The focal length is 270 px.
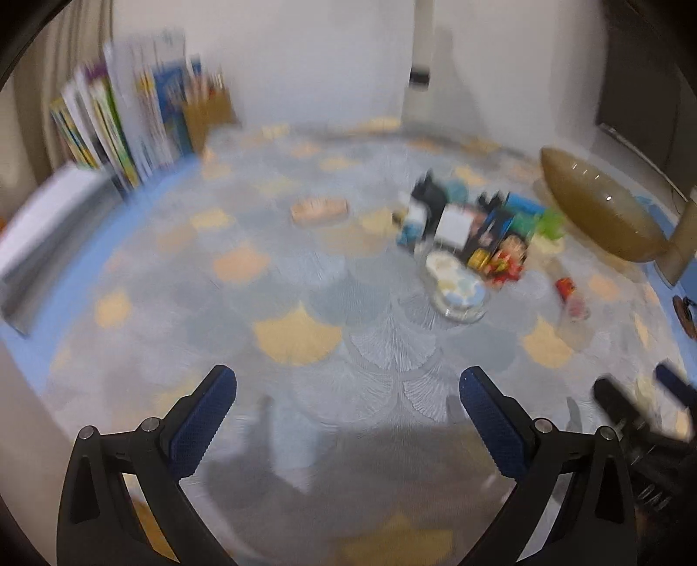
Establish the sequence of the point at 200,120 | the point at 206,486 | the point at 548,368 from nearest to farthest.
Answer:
the point at 206,486, the point at 548,368, the point at 200,120

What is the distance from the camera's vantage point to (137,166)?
32.0cm

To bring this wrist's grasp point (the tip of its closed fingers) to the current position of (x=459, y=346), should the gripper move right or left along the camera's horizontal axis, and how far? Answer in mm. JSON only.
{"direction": "right", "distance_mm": 71}

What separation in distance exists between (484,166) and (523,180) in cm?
8.0

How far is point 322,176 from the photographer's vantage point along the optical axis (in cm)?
34.6

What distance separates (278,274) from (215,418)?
0.456 feet

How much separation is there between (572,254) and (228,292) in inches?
14.17

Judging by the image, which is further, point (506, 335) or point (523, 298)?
point (523, 298)

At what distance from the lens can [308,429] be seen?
0.121 meters

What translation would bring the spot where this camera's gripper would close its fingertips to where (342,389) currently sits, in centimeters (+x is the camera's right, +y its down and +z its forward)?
(-0.1, 1.7, 0.7)

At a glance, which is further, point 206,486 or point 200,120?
point 200,120

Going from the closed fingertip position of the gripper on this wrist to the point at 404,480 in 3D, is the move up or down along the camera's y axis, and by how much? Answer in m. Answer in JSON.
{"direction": "down", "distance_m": 0.052}

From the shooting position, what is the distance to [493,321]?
16.7 centimetres

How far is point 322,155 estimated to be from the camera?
1.295ft

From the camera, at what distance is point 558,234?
0.240 meters

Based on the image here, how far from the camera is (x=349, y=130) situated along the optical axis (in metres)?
0.442

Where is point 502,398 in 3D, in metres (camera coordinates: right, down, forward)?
(0.055, 0.037, 0.078)

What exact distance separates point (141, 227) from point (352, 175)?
312 mm

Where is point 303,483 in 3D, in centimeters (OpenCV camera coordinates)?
(-1.9, 8.9, 10.2)

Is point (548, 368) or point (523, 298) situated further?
point (523, 298)

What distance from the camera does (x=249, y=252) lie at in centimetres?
23.4

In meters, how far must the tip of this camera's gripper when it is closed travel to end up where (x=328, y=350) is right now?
0.028

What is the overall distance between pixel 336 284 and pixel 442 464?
0.141 m

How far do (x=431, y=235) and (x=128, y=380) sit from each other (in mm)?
278

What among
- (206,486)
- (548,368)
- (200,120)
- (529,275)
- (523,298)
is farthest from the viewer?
(200,120)

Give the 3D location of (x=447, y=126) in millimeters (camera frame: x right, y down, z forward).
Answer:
(196, -319, 417)

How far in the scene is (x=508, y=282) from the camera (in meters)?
0.196
